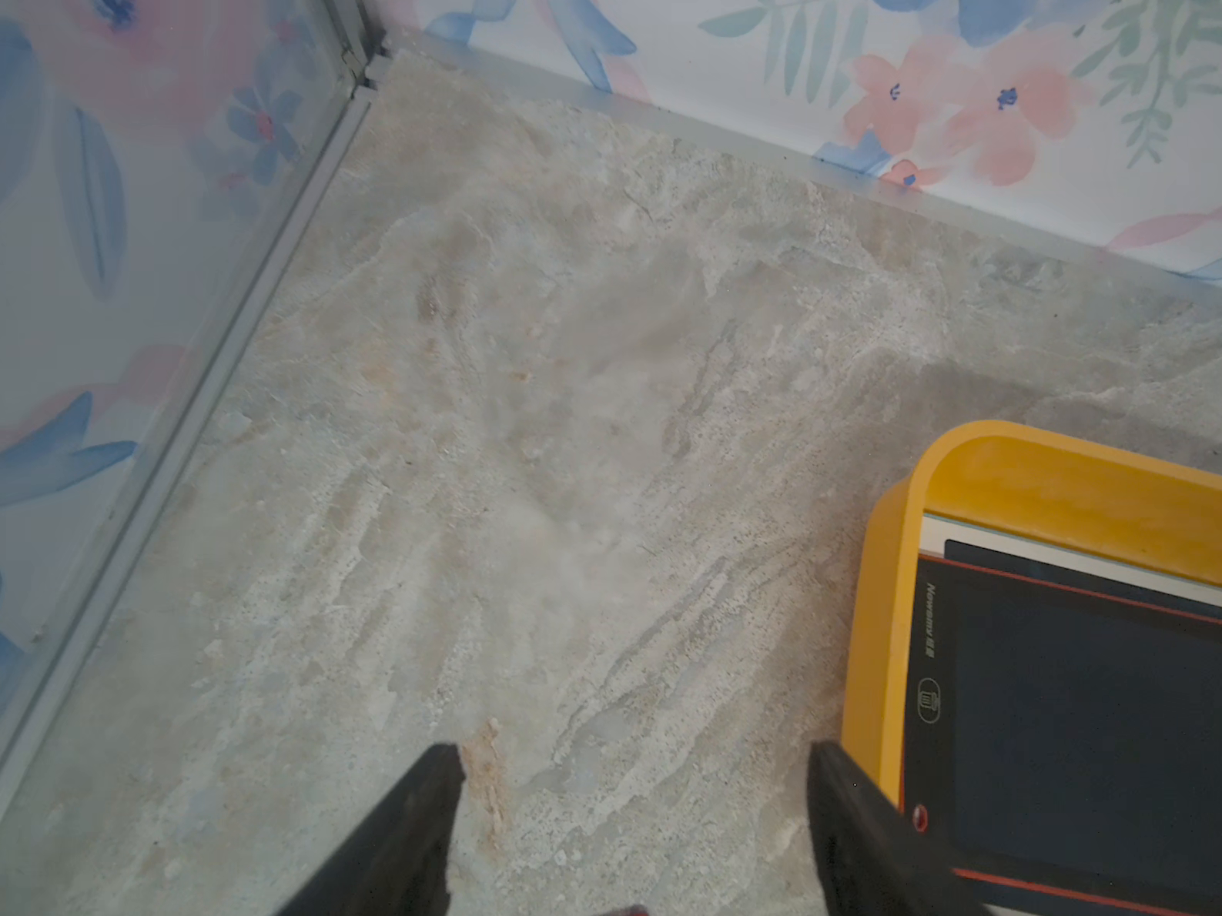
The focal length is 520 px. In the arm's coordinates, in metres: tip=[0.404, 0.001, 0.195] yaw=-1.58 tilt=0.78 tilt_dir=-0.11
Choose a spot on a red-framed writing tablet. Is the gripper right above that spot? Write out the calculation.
Red-framed writing tablet: pixel (1093, 721)
Where the gripper would land: (602, 685)
Error right in the image ≈ 0.268 m
Error up in the image ≈ -0.020 m
Image right, in the arm's axes = (cos(yaw), sin(yaw)) = (cos(-1.58), sin(-1.58)) = (-0.009, -1.000)
Image up, in the arm's axes = (-sin(yaw), cos(yaw)) = (1.000, -0.009)
Move = error right * image right + error up * image up = 0.268 * (-0.009, -1.000) + (-0.020) * (1.000, -0.009) = (-0.022, -0.268) m
New position = tip + move = (0.404, 0.001) + (-0.022, -0.268) = (0.382, -0.267) m
Distance to move = sqrt((-0.022)^2 + (-0.268)^2) = 0.269 m
Lined up (within 0.02 m)? 0.269 >= 0.02, so no
